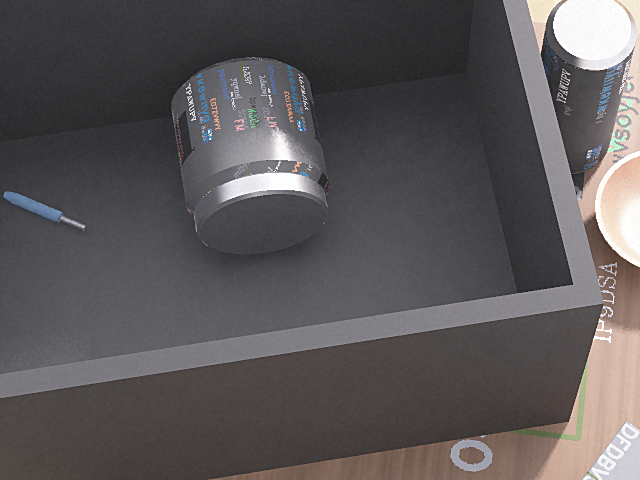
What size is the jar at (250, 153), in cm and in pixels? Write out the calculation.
Physical size ≈ 12.0 cm
Opposite edges: (235, 59), (266, 251)
Size in the image = √((266 − 235)² + (251 − 59)²) = 194 px
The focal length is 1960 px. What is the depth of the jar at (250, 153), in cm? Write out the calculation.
Distance = focal length × physical size ÷ size in the image = 1960 × 12.0 ÷ 194 = 121.2 cm
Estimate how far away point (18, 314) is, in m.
1.20
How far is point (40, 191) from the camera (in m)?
1.24
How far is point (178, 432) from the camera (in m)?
1.08
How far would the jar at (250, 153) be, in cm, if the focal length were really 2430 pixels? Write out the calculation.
Distance = focal length × physical size ÷ size in the image = 2430 × 12.0 ÷ 194 = 150.3 cm
